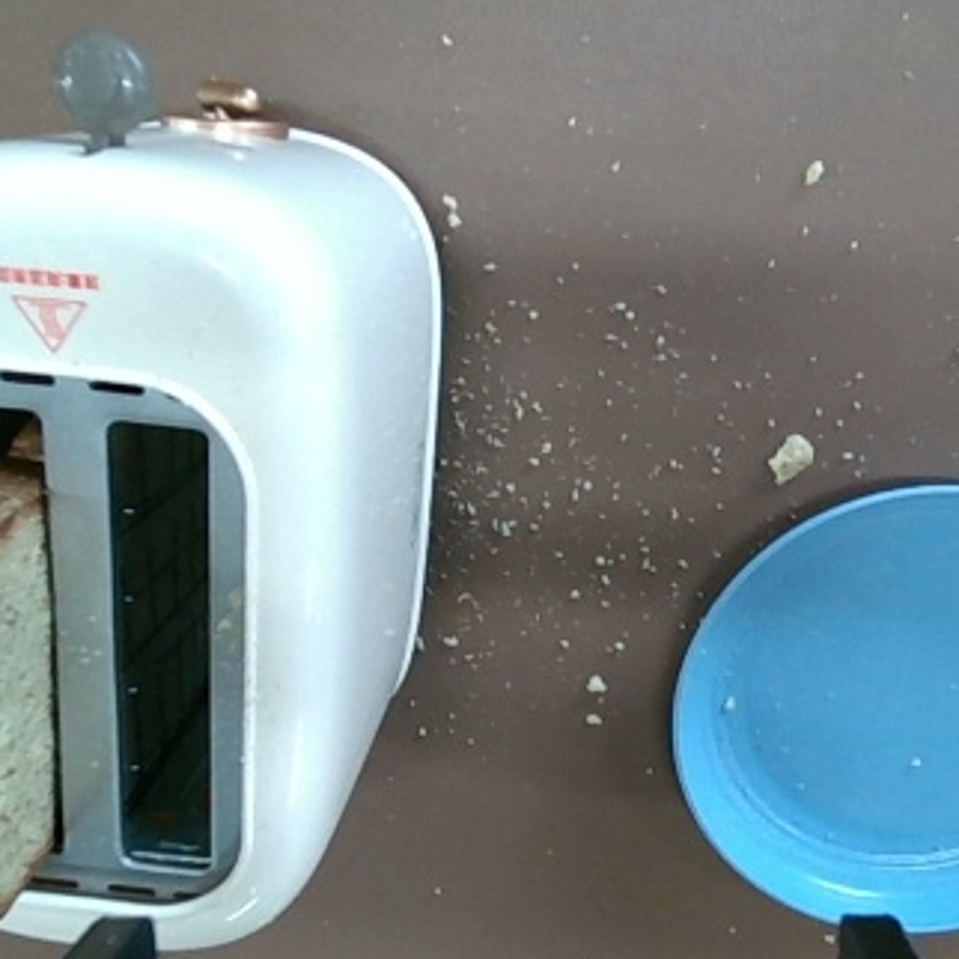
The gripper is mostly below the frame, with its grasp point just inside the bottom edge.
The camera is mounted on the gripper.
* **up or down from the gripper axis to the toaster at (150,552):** up
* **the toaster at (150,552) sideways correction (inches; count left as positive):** 4.1
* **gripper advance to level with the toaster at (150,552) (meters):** 0.147
